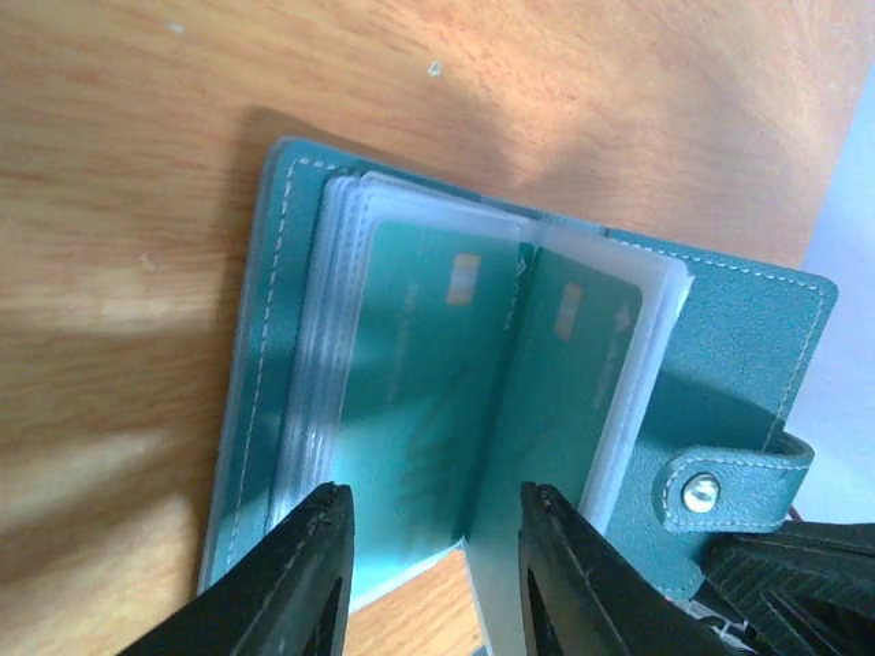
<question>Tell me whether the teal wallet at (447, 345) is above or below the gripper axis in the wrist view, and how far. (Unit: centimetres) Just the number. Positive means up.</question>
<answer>2</answer>
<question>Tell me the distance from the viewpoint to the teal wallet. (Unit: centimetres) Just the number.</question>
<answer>11</answer>
